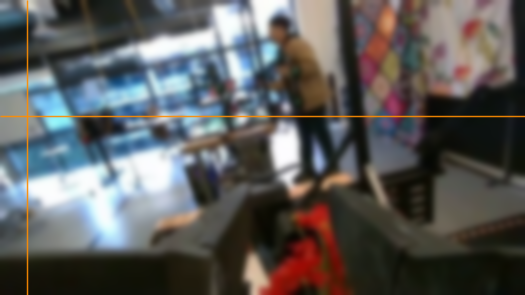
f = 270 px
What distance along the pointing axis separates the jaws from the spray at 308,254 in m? 0.114 metres
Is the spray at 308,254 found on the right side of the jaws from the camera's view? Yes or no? yes
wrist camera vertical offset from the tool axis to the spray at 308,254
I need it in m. 0.130 metres down
